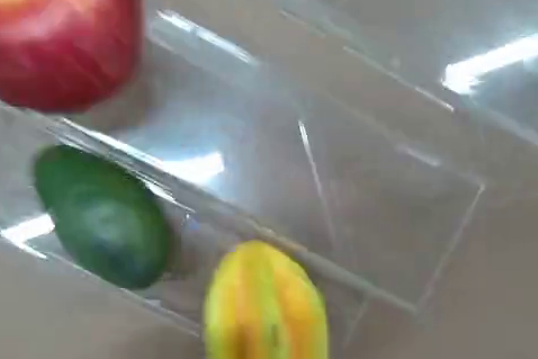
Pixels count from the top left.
Input: Under the rule 'ignore the green avocado unless it is the nearer of it and the red apple to the lens', is the green avocado ignored? Return JSON.
Output: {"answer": "yes"}
Input: Adding atmospheric haze in post, where far objects fade toward gray, which of the red apple or the green avocado would fade more toward gray? Return JSON.
Output: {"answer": "the green avocado"}
